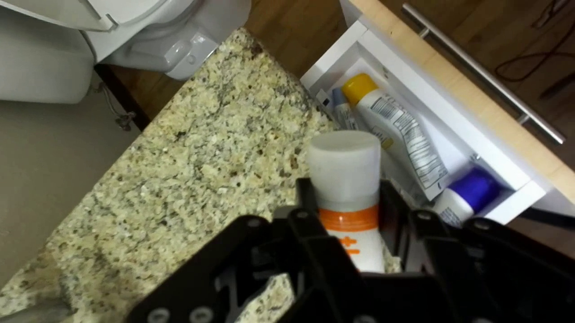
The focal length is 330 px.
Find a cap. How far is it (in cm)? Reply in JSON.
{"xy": [360, 84], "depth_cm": 38.2}
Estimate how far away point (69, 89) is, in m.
0.91
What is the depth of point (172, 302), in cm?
8.2
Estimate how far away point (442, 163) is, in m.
0.35
